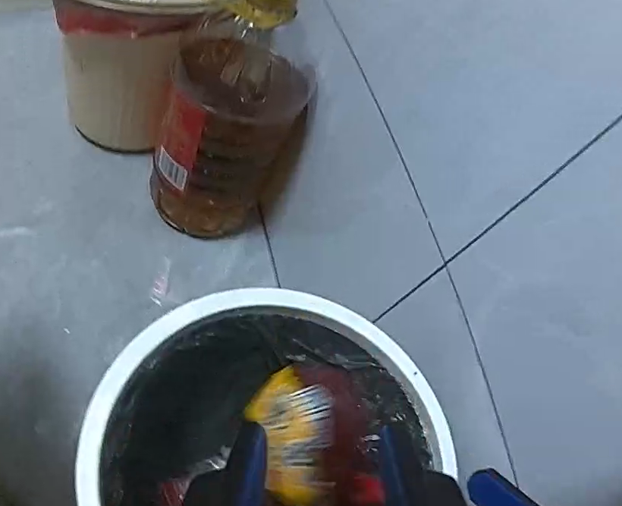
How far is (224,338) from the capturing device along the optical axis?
311 mm

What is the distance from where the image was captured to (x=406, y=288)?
37.1 centimetres

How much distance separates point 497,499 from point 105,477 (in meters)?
0.208

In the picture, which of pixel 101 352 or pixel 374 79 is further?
pixel 101 352

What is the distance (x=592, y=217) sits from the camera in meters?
0.213

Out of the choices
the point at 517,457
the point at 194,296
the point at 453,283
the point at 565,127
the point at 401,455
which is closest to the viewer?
the point at 401,455

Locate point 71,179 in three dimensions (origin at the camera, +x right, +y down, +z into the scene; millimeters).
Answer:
(-331, -110, 584)

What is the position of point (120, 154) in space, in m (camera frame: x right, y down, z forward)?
(-0.275, -0.149, 0.632)

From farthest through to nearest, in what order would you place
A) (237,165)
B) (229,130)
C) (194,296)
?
1. (194,296)
2. (237,165)
3. (229,130)

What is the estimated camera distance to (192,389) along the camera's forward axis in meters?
0.341

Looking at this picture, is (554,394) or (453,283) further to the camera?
(453,283)

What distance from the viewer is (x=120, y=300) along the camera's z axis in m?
0.533

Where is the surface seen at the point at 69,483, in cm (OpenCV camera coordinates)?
(-26.3, 23.7, 40.6)

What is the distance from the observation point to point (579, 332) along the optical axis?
0.222m

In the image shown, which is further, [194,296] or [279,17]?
[194,296]

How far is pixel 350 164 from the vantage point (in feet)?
1.453

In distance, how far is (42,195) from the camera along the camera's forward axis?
1.827 ft

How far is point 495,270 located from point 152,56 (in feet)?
1.363

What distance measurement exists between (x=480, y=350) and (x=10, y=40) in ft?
2.929

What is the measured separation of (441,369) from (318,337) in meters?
0.098

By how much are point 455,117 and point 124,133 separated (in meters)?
0.459

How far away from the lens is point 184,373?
1.037 feet

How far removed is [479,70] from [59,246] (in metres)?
0.510
